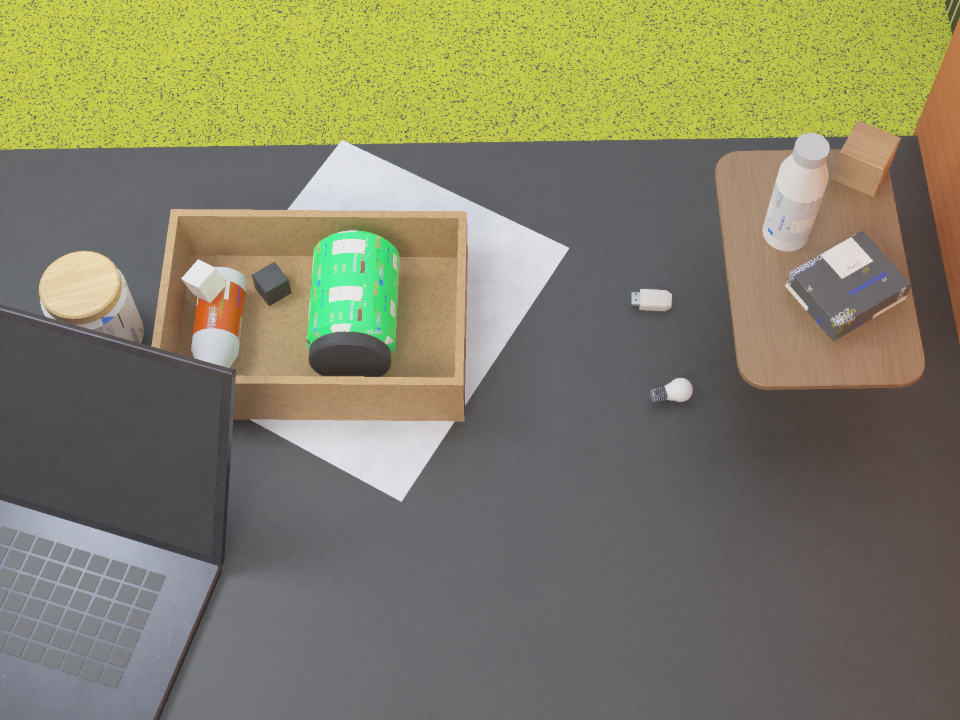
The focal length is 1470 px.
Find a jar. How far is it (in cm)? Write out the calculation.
Position in the image: (90, 295)
Edge pixels: (42, 276), (133, 302)
Size in the image = √((133 - 42)² + (302 - 276)²) = 95 px
Physical size ≈ 8.8 cm
Distance from the camera = focal length × physical size / size in the image = 1470 × 8.8 / 95 = 136.2 cm
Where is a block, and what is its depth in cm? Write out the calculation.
Position in the image: (271, 284)
Edge pixels: (262, 268), (280, 299)
Size in the image = √((280 - 262)² + (299 - 268)²) = 36 px
Physical size ≈ 3.7 cm
Distance from the camera = focal length × physical size / size in the image = 1470 × 3.7 / 36 = 151.1 cm
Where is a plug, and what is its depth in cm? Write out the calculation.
Position in the image: (652, 300)
Edge pixels: (631, 300), (671, 300)
Size in the image = 671 - 631 = 40 px
Physical size ≈ 4.1 cm
Distance from the camera = focal length × physical size / size in the image = 1470 × 4.1 / 40 = 150.7 cm
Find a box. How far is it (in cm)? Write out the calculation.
Position in the image: (848, 285)
Edge pixels: (806, 309), (889, 260)
Size in the image = √((889 - 806)² + (309 - 260)²) = 96 px
Physical size ≈ 9.1 cm
Distance from the camera = focal length × physical size / size in the image = 1470 × 9.1 / 96 = 139.3 cm
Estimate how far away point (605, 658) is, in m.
1.331
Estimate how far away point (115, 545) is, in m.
1.375
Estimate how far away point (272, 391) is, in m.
1.401
